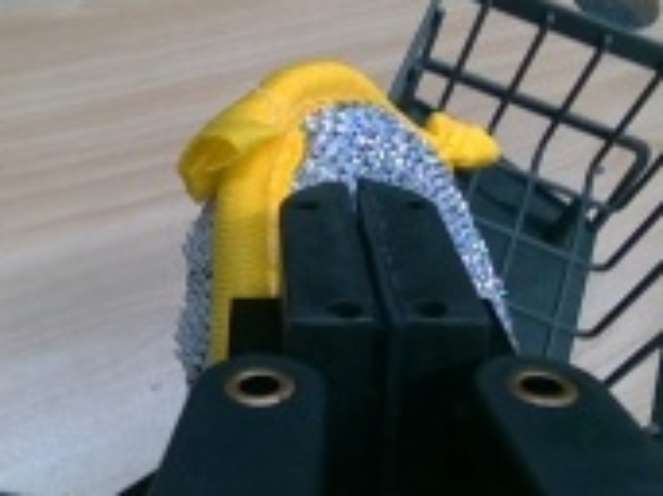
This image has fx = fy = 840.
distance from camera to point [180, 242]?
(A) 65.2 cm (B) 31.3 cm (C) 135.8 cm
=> (B)
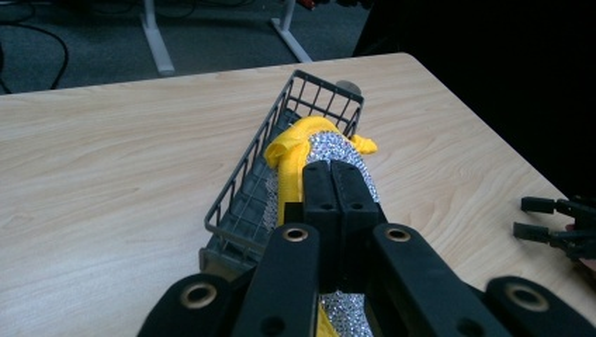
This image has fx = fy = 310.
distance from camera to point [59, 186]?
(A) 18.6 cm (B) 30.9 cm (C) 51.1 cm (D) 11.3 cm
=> (B)
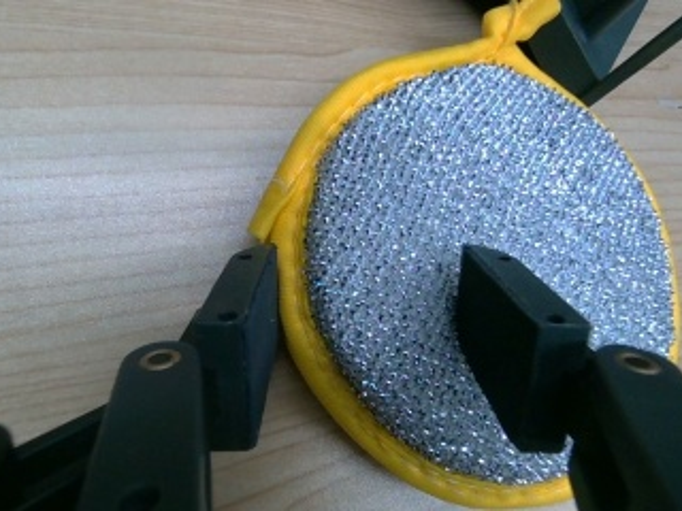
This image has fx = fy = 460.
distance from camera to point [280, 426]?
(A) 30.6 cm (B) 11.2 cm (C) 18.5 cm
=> (B)
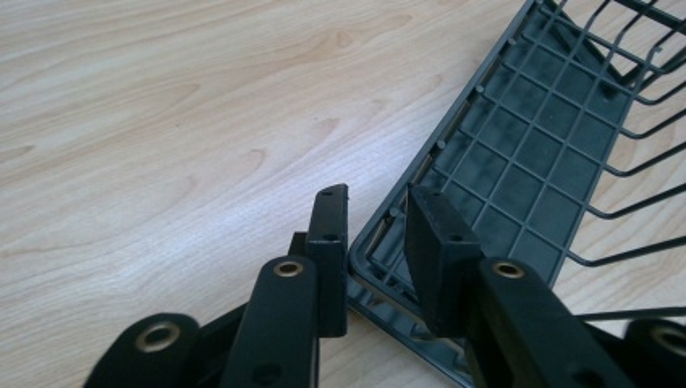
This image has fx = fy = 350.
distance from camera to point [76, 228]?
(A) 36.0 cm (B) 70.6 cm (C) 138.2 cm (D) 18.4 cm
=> (D)
